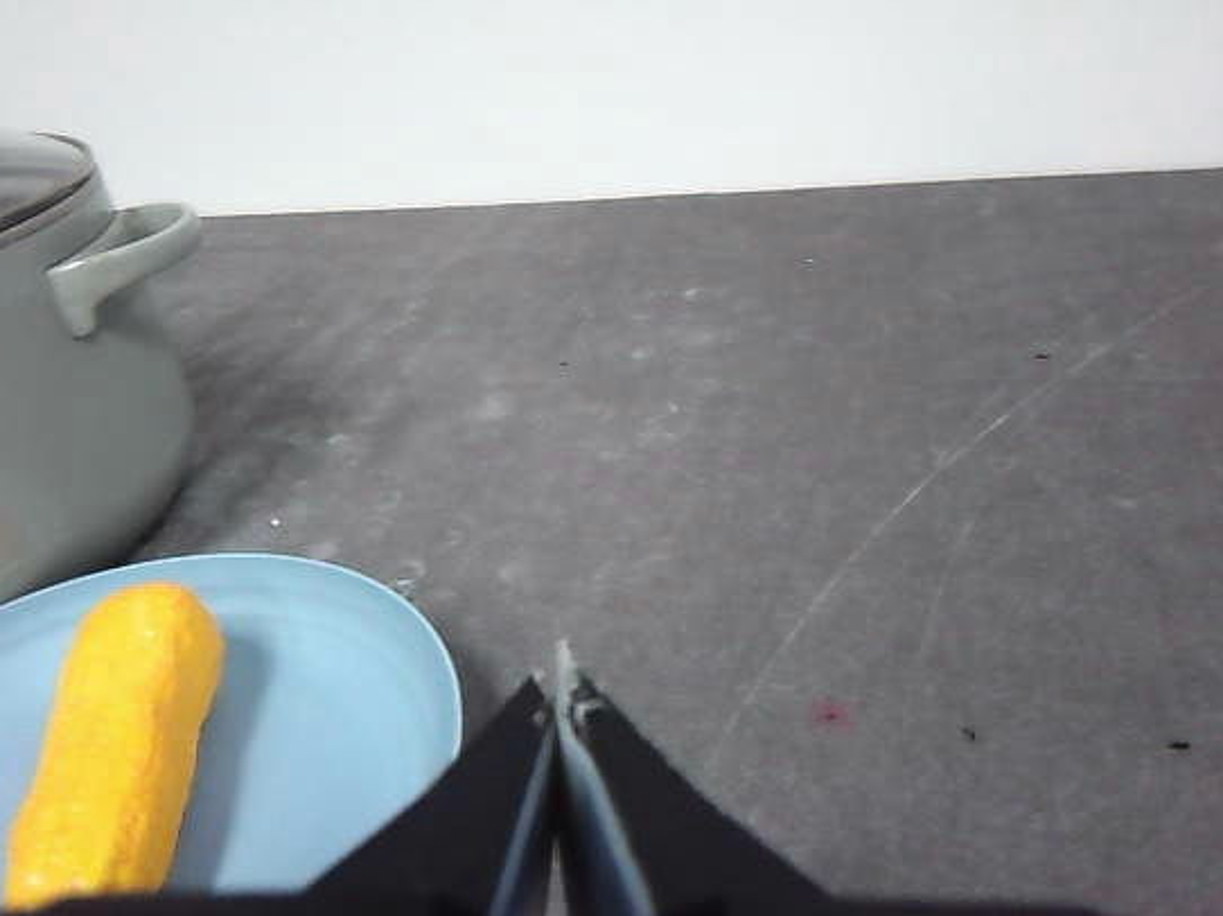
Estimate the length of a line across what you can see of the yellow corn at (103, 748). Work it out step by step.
Actual size ≈ 3.8 cm
Endpoints: (46, 733), (192, 772)
Size in the image = √((192 − 46)² + (772 − 733)²) = 151 px
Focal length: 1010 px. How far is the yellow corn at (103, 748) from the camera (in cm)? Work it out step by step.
Depth = focal length × actual size ÷ size in the image = 1010 × 3.8 ÷ 151 = 25.4 cm
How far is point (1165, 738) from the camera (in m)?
0.274
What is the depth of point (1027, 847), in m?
0.251
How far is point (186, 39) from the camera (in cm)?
76.2
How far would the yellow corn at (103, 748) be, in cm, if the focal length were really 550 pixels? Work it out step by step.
Depth = focal length × actual size ÷ size in the image = 550 × 3.8 ÷ 151 = 13.8 cm
